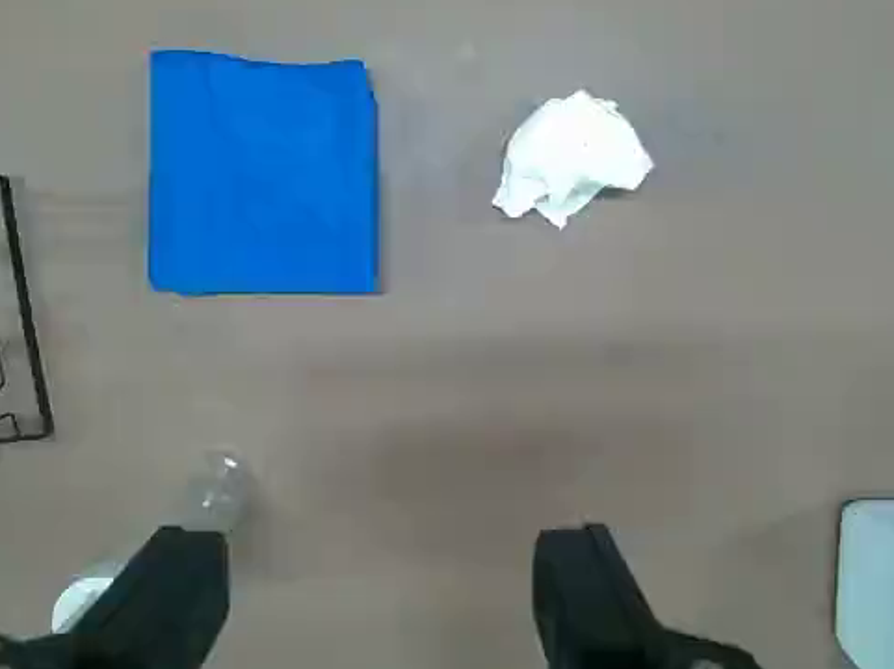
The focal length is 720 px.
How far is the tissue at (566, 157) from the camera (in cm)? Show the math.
True size ≈ 12.2 cm
Edges: (492, 197), (630, 123)
Apparent size = √((630 − 492)² + (197 − 123)²) = 157 px
Depth = focal length × true size ÷ apparent size = 720 × 12.2 ÷ 157 = 55.9 cm
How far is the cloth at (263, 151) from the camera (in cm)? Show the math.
True size ≈ 18.2 cm
Edges: (263, 62), (263, 292)
Apparent size = 292 − 62 = 230 px
Depth = focal length × true size ÷ apparent size = 720 × 18.2 ÷ 230 = 57.0 cm
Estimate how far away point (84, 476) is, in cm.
63.7
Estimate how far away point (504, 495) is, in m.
0.630
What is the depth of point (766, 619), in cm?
64.1
